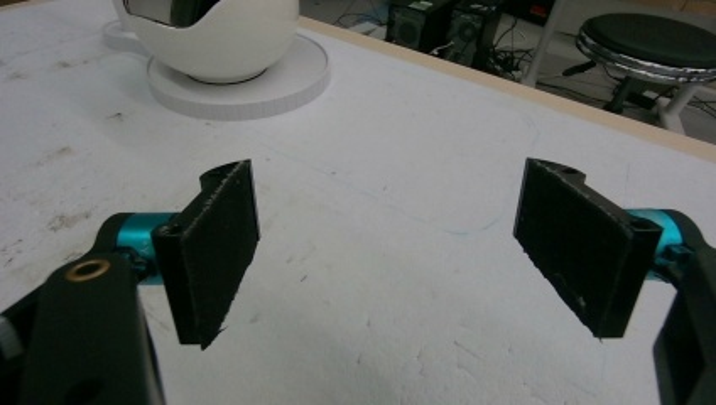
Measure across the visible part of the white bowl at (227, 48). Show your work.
Physical size ≈ 11.4 cm
Edges: (148, 48), (294, 35)
Size in the image = √((294 - 148)² + (48 - 35)²) = 147 px
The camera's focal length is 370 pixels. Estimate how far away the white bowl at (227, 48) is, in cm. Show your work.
Depth = focal length · physical size / size in the image = 370 · 11.4 / 147 = 28.7 cm
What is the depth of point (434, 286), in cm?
19.9
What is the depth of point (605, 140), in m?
0.31
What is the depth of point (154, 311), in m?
0.18
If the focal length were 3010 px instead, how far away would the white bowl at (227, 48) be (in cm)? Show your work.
Depth = focal length · physical size / size in the image = 3010 · 11.4 / 147 = 233.4 cm
